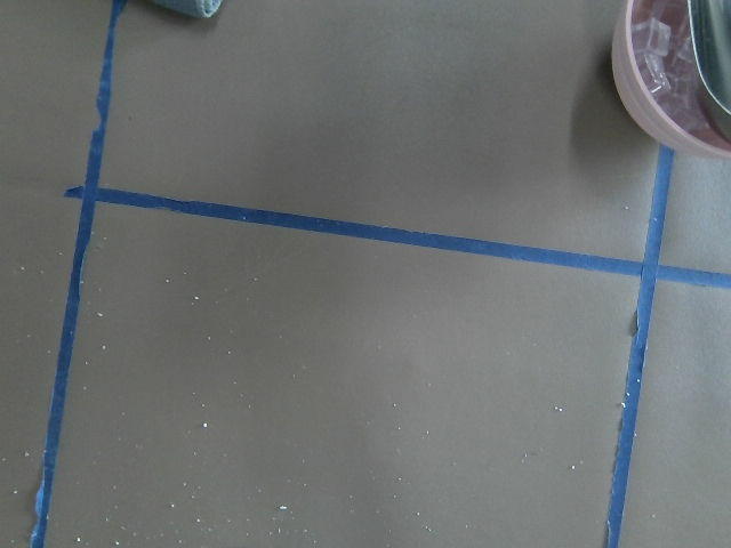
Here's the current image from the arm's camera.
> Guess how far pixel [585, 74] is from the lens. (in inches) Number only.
14.6
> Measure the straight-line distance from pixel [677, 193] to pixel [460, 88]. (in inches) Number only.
6.6
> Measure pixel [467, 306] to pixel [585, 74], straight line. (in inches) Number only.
7.2
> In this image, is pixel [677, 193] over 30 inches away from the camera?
Nope.
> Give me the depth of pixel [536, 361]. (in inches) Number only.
14.5
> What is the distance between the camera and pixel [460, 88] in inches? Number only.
14.7
